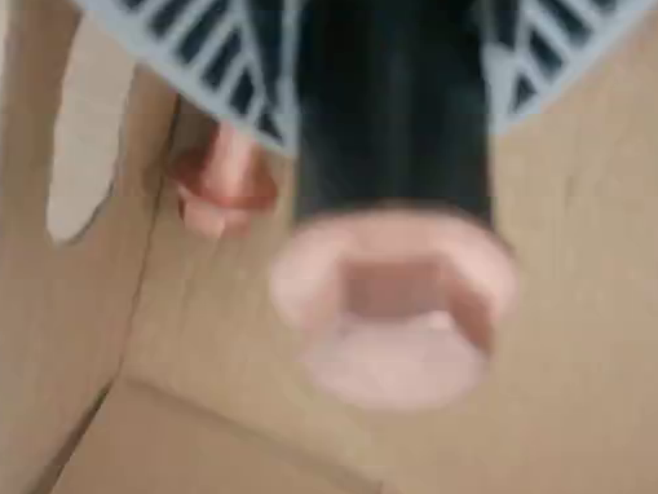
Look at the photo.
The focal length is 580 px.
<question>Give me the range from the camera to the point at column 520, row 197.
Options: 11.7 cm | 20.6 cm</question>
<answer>20.6 cm</answer>
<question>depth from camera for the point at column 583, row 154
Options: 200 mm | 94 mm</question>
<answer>200 mm</answer>
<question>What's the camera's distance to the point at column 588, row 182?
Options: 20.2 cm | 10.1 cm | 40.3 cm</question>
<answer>20.2 cm</answer>
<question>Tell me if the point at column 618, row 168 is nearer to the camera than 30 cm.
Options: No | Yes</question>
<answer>Yes</answer>
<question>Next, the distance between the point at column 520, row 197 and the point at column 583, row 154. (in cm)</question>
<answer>2.5 cm.</answer>
